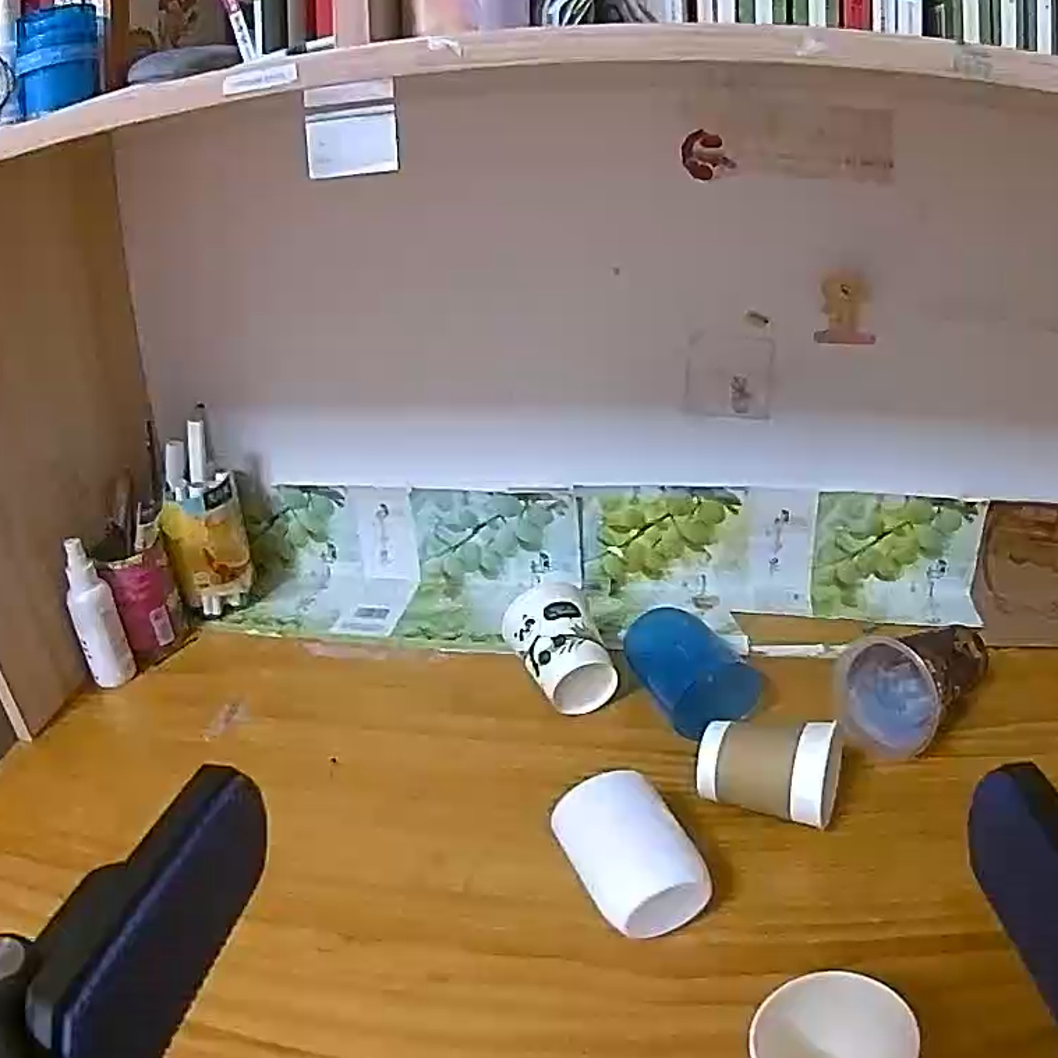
> Asked to hand over the right-hand one of the two as seen in the picture, which would you give, the panda-print cup at x=559, y=646 or the brown paper cup at x=771, y=770?
1. the panda-print cup
2. the brown paper cup
2
> Which direction, right or left as seen in the image, should the panda-print cup at x=559, y=646 be nudged to get it closer to the brown paper cup at x=771, y=770?
1. right
2. left
1
